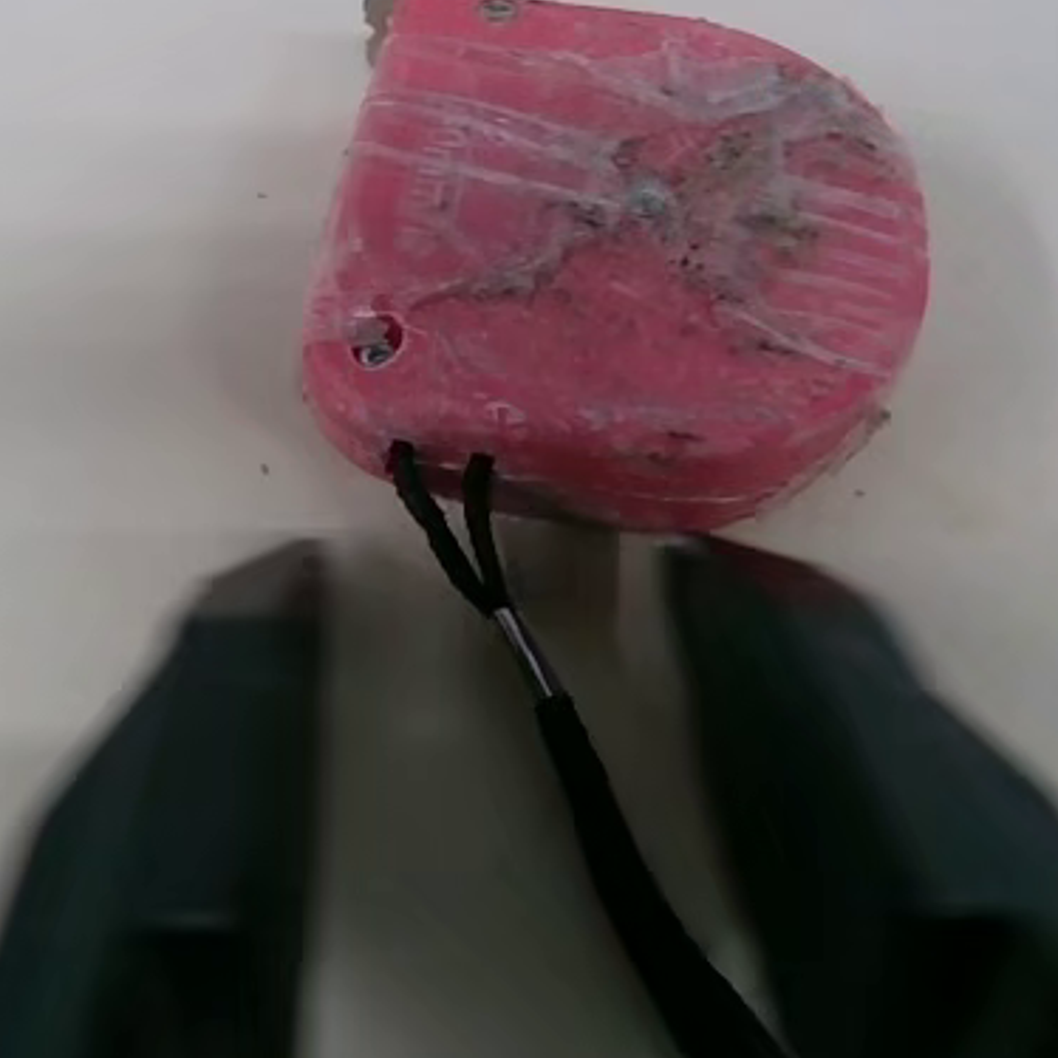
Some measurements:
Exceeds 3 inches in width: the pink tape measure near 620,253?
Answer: No.
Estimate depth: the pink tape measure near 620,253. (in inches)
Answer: 4.0
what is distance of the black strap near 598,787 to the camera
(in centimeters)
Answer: 9.3
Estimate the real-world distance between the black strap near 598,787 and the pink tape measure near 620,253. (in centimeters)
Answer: 4.7
